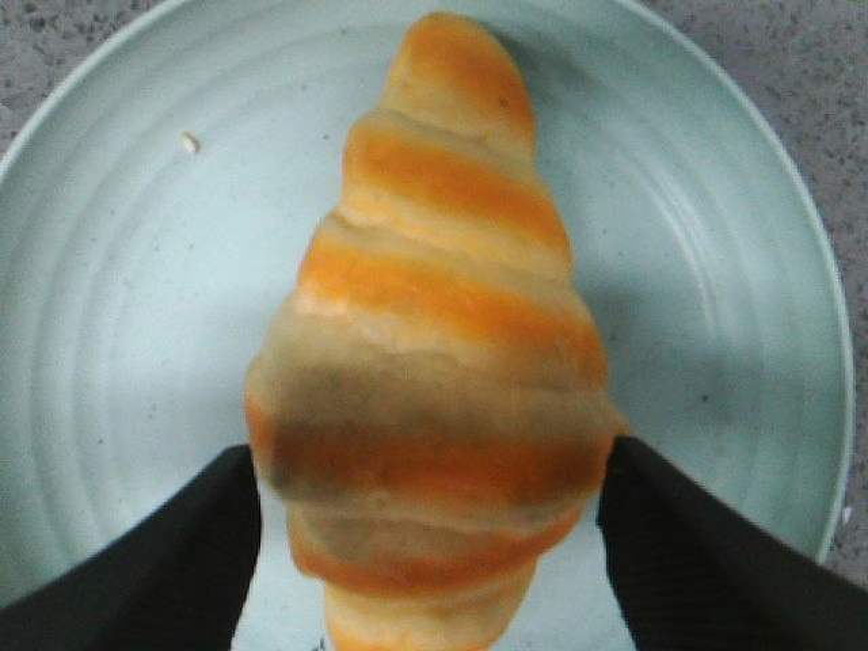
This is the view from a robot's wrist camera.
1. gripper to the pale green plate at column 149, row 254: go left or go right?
Confirmed: left.
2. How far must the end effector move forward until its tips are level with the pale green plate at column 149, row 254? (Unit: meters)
0.054 m ahead.
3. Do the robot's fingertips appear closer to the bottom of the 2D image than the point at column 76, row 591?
No.
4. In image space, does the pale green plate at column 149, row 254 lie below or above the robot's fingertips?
In the picture, the pale green plate at column 149, row 254 is above the robot's fingertips.
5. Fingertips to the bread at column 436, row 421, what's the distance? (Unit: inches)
It's 0.5 in.
